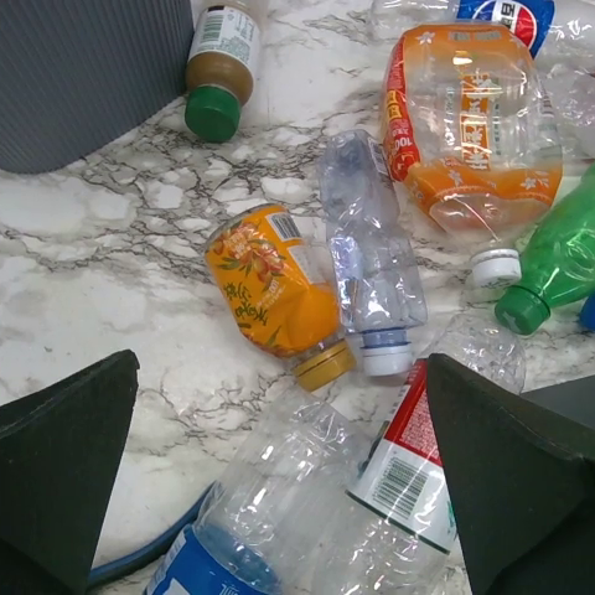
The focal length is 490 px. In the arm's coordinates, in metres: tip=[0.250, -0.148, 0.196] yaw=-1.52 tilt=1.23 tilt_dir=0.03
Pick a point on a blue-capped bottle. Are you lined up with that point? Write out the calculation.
Blue-capped bottle: at (578, 34)
Where the gripper would land, going straight down: (278, 427)
Gap right in the image ~ 0.230 m
Gap up in the image ~ 0.297 m
Image right, in the arm's axes = (cos(yaw), sin(yaw)) = (cos(-1.52), sin(-1.52)) = (0.051, -0.999)
Image up, in the arm's axes = (-sin(yaw), cos(yaw)) = (0.999, 0.051)
Move = gap right * image right + gap up * image up = 0.230 * (0.051, -0.999) + 0.297 * (0.999, 0.051) = (0.308, -0.215) m
Goal = tip + move = (0.250, -0.148) + (0.308, -0.215) = (0.558, -0.363) m
Distance to move = sqrt(0.308**2 + (-0.215)**2) = 0.376 m
Lined up (within 0.02 m)? 0.376 >= 0.02, so no
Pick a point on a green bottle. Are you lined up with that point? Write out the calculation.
Green bottle: at (589, 236)
Where the gripper would land, going straight down: (278, 427)
Gap right in the image ~ 0.198 m
Gap up in the image ~ 0.115 m
Image right, in the arm's axes = (cos(yaw), sin(yaw)) = (cos(-1.52), sin(-1.52)) = (0.051, -0.999)
Image up, in the arm's axes = (-sin(yaw), cos(yaw)) = (0.999, 0.051)
Move = gap right * image right + gap up * image up = 0.198 * (0.051, -0.999) + 0.115 * (0.999, 0.051) = (0.125, -0.192) m
Goal = tip + move = (0.250, -0.148) + (0.125, -0.192) = (0.375, -0.340) m
Distance to move = sqrt(0.125**2 + (-0.192)**2) = 0.229 m
Lined up (within 0.02 m)? 0.229 >= 0.02, so no
